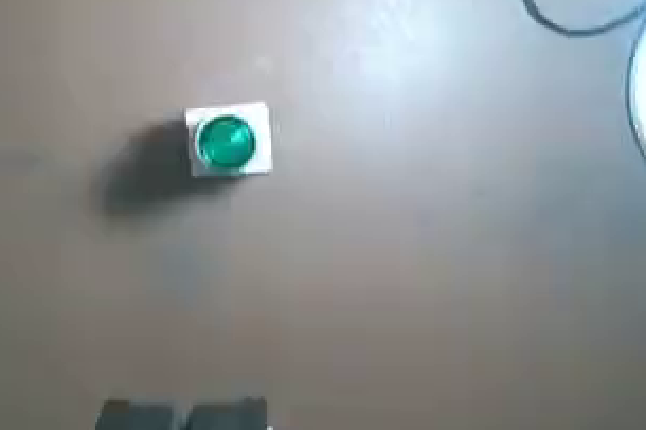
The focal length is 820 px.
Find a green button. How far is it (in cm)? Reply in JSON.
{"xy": [223, 138], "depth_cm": 33.1}
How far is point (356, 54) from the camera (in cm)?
40.6
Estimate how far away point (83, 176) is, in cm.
41.3
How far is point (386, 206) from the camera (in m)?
0.415
